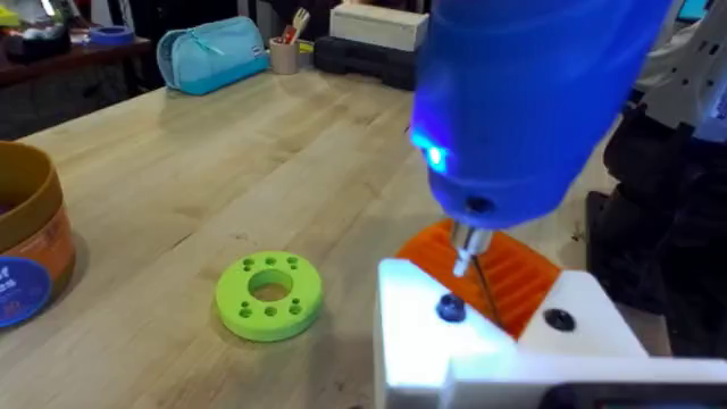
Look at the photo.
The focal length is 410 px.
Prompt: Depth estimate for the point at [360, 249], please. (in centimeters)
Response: 43.1 centimetres

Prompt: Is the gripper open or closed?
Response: I can't tell for sure, because the gripper's jaws aren't clearly visible in this view.

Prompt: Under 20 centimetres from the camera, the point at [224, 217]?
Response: No

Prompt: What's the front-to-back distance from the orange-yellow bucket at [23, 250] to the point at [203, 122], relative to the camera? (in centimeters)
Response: 33.6 centimetres

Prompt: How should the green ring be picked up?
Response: Grip it gently by its outer rim, or by the edge of its central hole.

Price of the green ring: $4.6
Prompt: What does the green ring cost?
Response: The green ring costs $4.6.

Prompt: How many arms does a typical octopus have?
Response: A typical octopus has eight arms.

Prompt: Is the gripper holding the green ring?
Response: No, the green ring is lying on the table, clear of the gripper.

